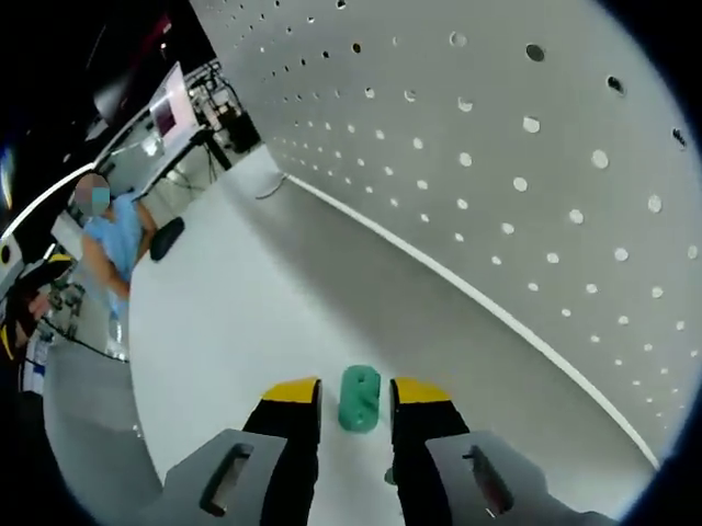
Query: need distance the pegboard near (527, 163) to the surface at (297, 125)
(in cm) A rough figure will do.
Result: 18cm
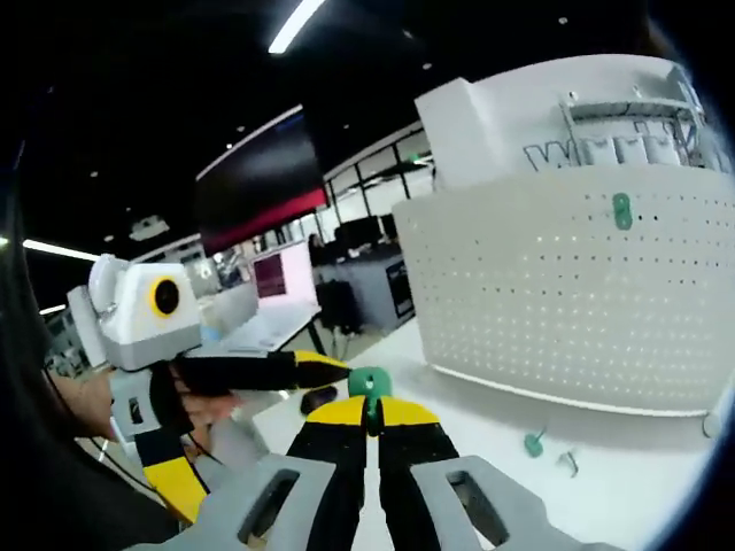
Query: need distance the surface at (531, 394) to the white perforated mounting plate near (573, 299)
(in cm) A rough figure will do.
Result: 20cm
